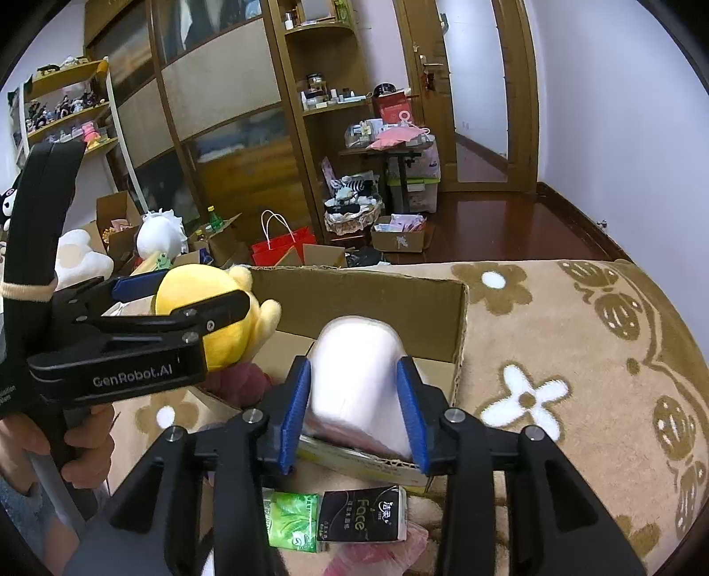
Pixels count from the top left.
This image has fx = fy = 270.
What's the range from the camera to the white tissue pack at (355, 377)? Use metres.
0.107 m
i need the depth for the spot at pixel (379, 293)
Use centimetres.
24.2 cm
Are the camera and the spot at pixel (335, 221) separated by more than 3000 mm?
no
